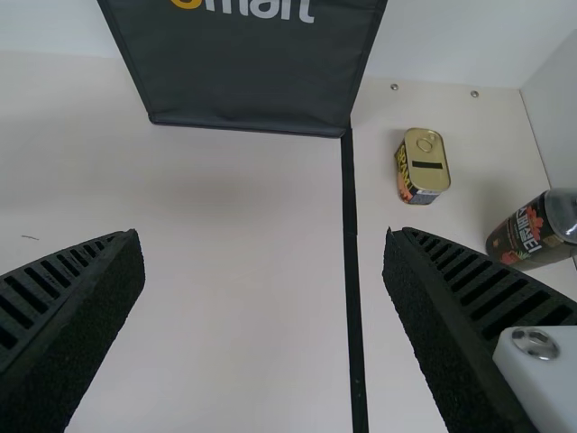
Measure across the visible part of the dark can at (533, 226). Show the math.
True size ≈ 7.7 cm
Edges: (527, 204), (544, 265)
Size in the image = √((544 − 527)² + (265 − 204)²) = 63 px
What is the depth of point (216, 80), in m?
0.454
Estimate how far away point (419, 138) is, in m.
0.495
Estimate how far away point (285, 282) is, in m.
0.441
